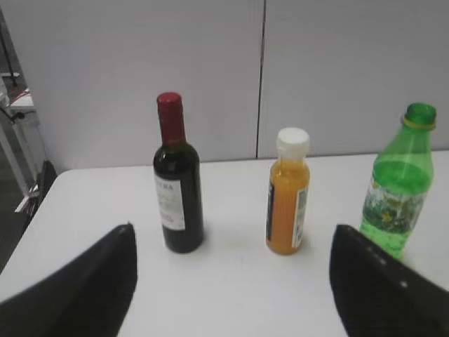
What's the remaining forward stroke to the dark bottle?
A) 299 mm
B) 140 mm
A

